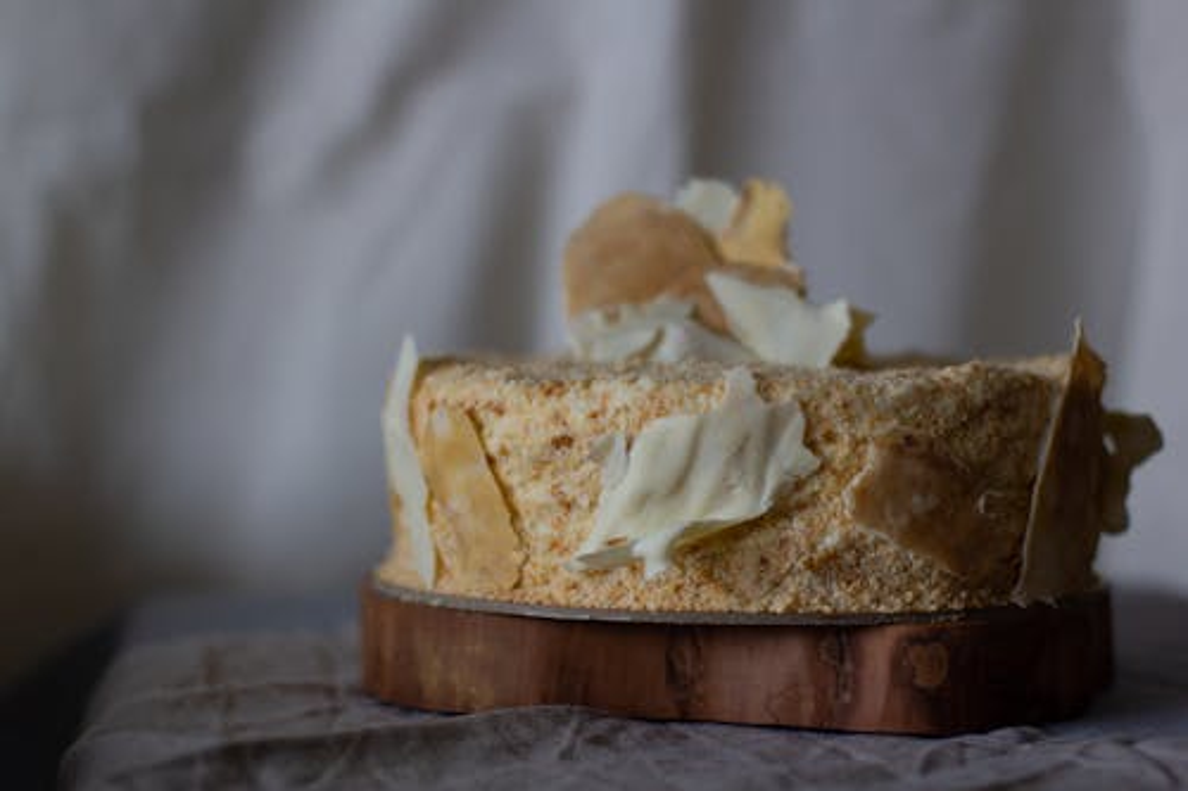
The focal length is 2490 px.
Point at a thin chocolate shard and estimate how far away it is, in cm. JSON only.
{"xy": [1068, 488], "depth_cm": 69.4}
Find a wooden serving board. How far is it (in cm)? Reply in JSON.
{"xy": [740, 661], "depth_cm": 67.4}
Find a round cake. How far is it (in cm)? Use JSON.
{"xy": [747, 447], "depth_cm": 66.2}
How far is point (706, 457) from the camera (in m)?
0.66
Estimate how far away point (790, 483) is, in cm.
66.4
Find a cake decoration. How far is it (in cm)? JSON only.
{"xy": [407, 476], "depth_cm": 72.6}
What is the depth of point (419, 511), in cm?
72.0
